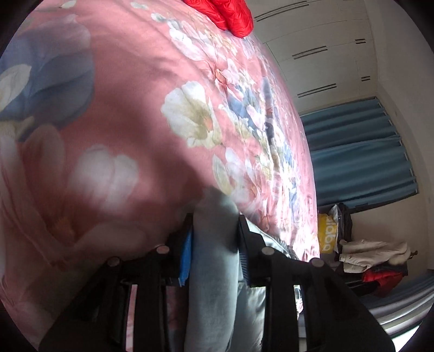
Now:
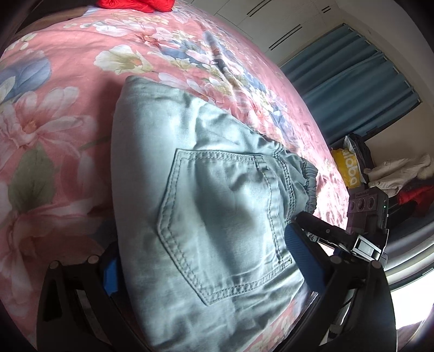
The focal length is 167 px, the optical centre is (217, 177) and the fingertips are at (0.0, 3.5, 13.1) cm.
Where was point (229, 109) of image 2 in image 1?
[267, 199]
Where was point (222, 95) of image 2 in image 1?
[266, 181]
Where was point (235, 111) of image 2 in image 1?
[270, 200]
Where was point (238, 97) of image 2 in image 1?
[275, 181]
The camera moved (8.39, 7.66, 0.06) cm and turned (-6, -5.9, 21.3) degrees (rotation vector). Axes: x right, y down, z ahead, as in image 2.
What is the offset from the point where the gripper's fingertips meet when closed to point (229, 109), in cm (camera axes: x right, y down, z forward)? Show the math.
Match in image 1: (267, 199)
Lens distortion: small
With the camera's turn undone = (267, 199) rotated by (6, 5.9, -21.3) degrees = (287, 159)
Parallax in x = 287 - 229 = 58 px
Pixels from centre = 287 - 217 = 70 px
Depth = (focal length * move right - pixels from centre * move ahead) / parallax = (167 * 8.39 - 70 * 0.06) / 58 = (1401.13 - 4.2) / 58 = 1396.93 / 58 = 24.1 cm
Right of the camera: about 1.9 cm
Down from the camera: about -10.4 cm
From the fingertips = (right, down, depth) - fingertips = (1.9, -10.4, 24.1) - (0.0, 3.5, 13.1) = (1.9, -13.9, 11.0) cm
Is that point where the fingertips would close? no
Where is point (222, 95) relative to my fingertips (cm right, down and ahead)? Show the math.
Match in image 1: (266, 181)
Lens distortion: small
With the camera's turn undone = (266, 181) rotated by (6, 5.9, -21.3) degrees = (280, 141)
Parallax in x = 280 - 222 = 58 px
Pixels from centre = 280 - 217 = 63 px
Depth = (focal length * move right - pixels from centre * move ahead) / parallax = (167 * 8.39 - 63 * 0.06) / 58 = (1401.13 - 3.78) / 58 = 1397.35 / 58 = 24.1 cm
Right of the camera: about 0.9 cm
Down from the camera: about -12.9 cm
From the fingertips = (right, down, depth) - fingertips = (0.9, -12.9, 24.1) - (0.0, 3.5, 13.1) = (0.9, -16.4, 11.0) cm
Is that point where the fingertips would close? no
